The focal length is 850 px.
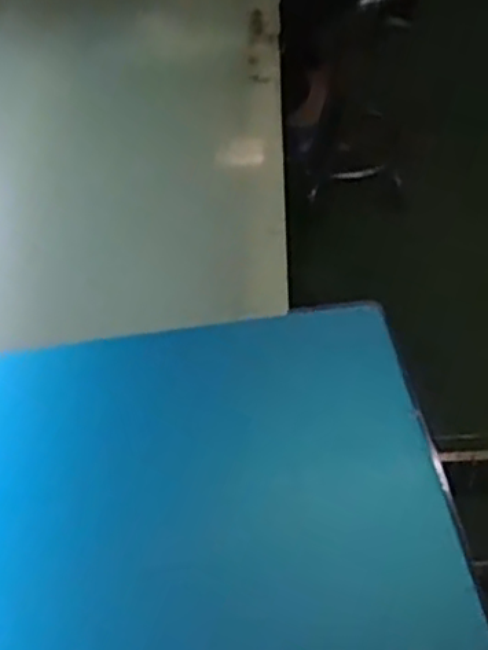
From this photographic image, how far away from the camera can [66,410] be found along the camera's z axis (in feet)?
1.955

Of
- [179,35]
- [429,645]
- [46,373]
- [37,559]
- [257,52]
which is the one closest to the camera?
[429,645]

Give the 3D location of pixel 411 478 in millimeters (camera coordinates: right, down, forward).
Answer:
(105, 97, 538)

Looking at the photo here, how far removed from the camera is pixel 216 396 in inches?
22.95

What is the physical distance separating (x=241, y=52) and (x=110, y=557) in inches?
24.57

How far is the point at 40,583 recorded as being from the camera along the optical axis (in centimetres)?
52.5

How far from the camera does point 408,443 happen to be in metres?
0.556

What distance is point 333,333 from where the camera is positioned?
0.627m

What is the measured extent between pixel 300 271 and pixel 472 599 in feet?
5.845

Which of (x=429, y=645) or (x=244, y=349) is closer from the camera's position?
(x=429, y=645)

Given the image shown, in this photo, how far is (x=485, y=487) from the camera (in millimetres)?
1317

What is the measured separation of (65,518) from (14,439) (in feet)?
0.242

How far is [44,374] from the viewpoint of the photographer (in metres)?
0.617

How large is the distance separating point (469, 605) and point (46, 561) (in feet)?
0.849

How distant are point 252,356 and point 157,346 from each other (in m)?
0.073

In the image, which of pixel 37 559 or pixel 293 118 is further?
pixel 293 118

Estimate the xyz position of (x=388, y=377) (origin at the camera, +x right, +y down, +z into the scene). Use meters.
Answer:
(0.100, 0.037, 0.596)

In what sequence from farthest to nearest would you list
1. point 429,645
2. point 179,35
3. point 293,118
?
point 293,118 → point 179,35 → point 429,645

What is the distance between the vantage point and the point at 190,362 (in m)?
0.611

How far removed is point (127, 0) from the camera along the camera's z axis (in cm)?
119.9

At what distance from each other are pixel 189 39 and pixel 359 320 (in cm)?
72.5

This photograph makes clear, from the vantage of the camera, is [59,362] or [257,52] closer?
[59,362]

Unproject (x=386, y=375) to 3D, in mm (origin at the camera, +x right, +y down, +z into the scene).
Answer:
(99, 36, 597)
